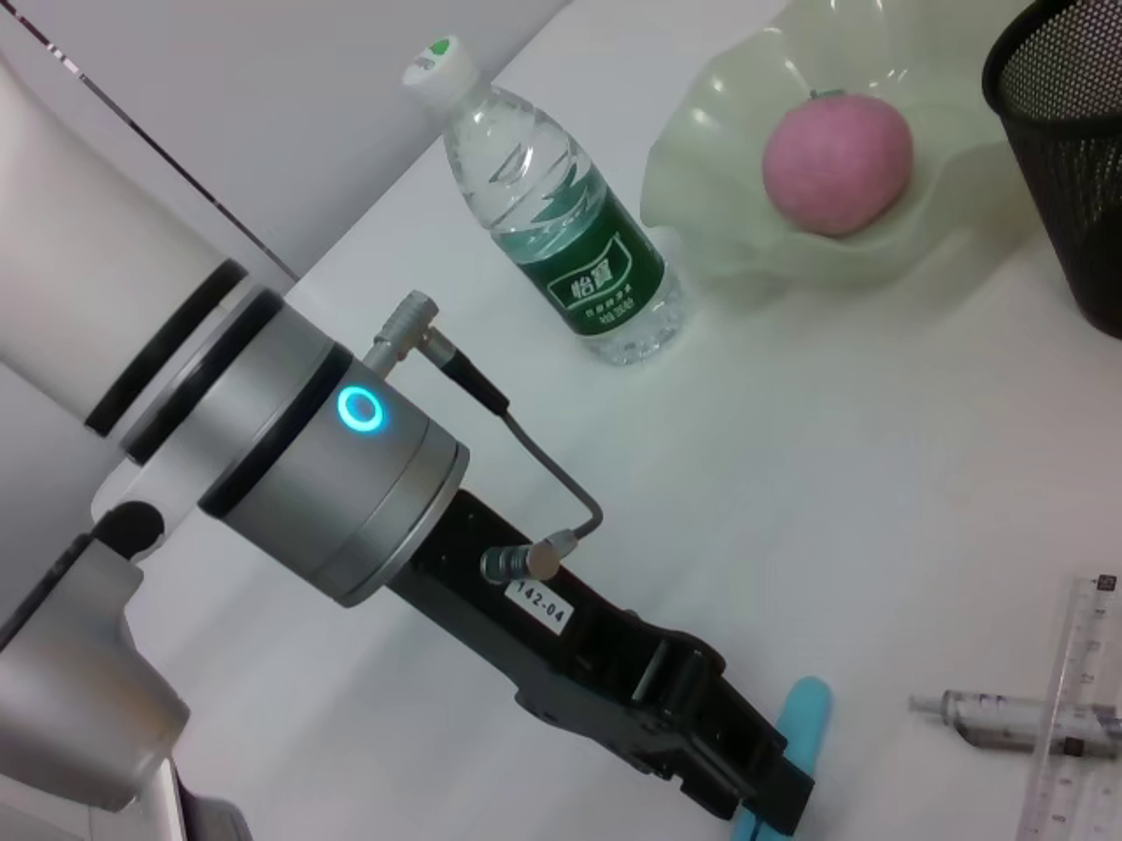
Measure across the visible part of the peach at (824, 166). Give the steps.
Actual size ≈ 6.7 cm
Edges: (761, 166), (912, 166)
Apparent size = 912 - 761 = 151 px
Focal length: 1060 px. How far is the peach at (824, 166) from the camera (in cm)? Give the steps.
Distance = focal length · actual size / apparent size = 1060 · 6.7 / 151 = 47.0 cm
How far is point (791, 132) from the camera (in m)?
0.49
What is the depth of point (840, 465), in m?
0.43
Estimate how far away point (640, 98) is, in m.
0.73
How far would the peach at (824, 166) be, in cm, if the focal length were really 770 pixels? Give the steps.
Distance = focal length · actual size / apparent size = 770 · 6.7 / 151 = 34.2 cm
